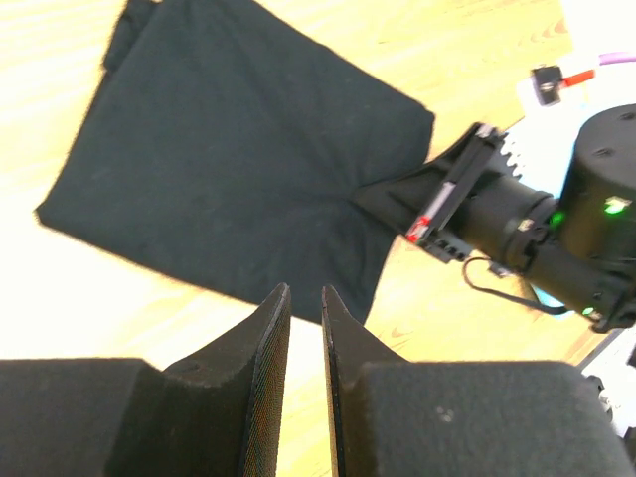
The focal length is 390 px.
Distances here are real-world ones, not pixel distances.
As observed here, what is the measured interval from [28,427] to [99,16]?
345 millimetres

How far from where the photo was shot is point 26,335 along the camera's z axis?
0.27m

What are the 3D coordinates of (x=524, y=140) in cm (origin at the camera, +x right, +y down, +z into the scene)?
(24.4, -12.3, 46.3)

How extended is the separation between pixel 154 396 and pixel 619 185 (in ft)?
0.63

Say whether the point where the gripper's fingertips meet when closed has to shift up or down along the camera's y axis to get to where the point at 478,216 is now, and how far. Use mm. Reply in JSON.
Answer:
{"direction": "up", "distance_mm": 37}

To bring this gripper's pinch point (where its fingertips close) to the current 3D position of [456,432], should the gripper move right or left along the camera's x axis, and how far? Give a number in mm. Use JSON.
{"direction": "right", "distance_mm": 17}

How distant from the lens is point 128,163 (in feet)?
0.96

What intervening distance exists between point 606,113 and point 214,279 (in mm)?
275

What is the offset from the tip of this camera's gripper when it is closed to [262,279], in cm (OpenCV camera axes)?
(-4.3, 1.2, 18.5)

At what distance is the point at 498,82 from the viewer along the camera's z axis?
0.46 m

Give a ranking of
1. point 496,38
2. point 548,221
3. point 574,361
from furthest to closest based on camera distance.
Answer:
1. point 574,361
2. point 496,38
3. point 548,221

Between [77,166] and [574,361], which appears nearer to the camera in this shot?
[77,166]

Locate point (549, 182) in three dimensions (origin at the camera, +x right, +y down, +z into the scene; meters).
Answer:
(0.281, -0.075, 0.474)

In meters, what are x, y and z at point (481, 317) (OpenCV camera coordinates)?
(0.181, 0.084, 0.437)

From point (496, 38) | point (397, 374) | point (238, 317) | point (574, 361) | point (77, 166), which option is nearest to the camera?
point (397, 374)

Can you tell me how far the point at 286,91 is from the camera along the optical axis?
346mm

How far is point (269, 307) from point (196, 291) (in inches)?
8.42

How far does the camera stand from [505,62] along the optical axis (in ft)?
1.51

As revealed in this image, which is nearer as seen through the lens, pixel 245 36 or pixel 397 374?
pixel 397 374

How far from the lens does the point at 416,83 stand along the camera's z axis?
405 millimetres

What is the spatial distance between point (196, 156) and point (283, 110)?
0.09 metres

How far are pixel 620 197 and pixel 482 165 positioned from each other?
101mm

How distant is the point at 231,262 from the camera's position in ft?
1.06

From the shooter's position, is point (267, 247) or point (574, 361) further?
point (574, 361)

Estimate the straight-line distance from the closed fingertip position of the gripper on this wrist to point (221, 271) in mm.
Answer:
186

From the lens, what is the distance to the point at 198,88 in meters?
0.32

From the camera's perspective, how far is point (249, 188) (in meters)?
0.33
